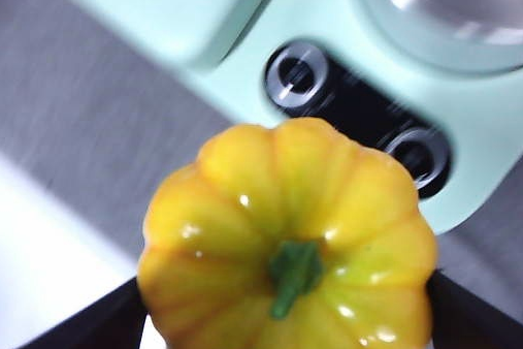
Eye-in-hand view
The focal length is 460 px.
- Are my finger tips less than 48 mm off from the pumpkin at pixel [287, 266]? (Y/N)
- Y
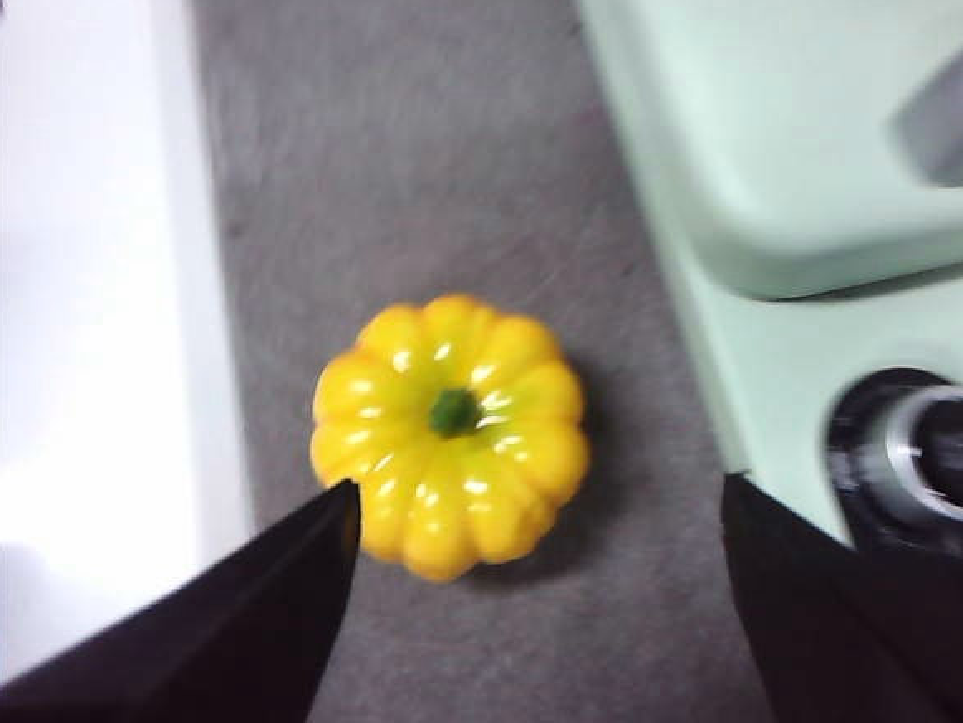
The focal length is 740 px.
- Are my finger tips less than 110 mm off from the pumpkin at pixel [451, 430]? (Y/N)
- Y
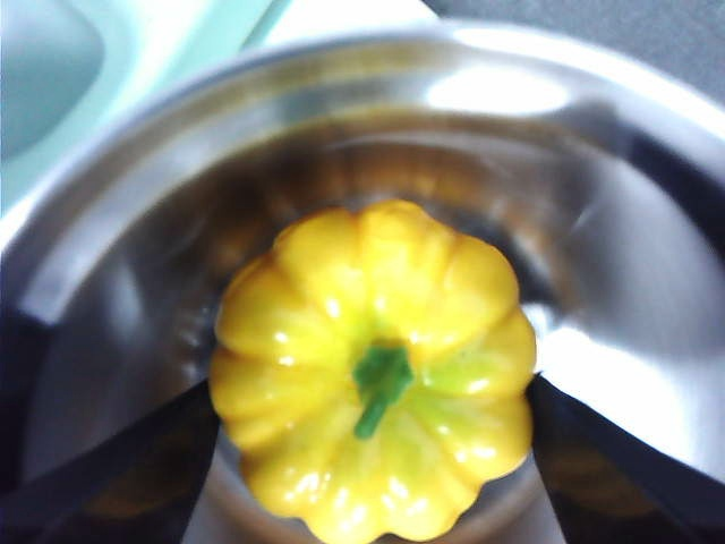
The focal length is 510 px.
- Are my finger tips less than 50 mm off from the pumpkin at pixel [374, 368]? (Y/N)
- Y
